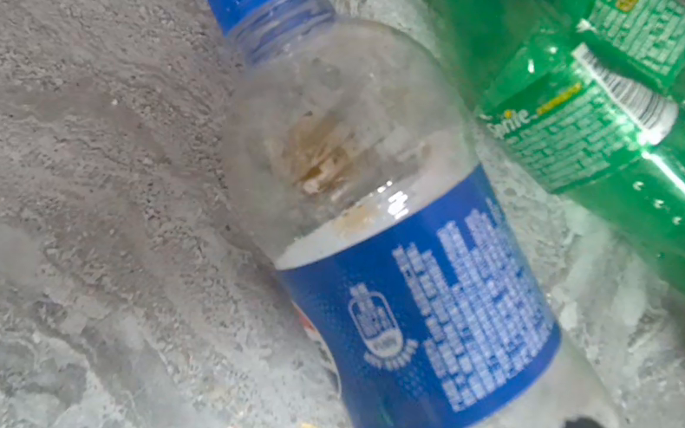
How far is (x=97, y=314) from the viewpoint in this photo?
0.162 meters

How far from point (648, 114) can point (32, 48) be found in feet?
0.551

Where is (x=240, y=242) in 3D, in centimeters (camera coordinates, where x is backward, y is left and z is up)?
(-17.4, 3.1, -0.7)

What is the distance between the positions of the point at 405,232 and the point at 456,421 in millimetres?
39

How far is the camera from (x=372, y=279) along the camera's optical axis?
132 millimetres

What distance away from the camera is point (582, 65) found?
0.508 ft

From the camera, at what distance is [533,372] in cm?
13.8

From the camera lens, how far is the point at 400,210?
0.132m

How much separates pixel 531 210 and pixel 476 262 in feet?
0.254

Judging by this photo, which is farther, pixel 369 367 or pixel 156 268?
pixel 156 268

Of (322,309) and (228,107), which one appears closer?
(322,309)

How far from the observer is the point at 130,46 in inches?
6.40

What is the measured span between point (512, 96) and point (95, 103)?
4.68 inches

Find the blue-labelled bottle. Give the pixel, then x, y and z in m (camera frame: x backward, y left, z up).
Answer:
(417, 310), at (-0.132, -0.015, -0.018)

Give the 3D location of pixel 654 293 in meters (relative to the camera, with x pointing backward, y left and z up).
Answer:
(-0.215, -0.103, -0.023)

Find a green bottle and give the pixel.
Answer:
(634, 128)

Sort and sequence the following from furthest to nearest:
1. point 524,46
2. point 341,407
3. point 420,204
point 341,407
point 524,46
point 420,204

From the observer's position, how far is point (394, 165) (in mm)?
133

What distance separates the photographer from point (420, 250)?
0.131 metres
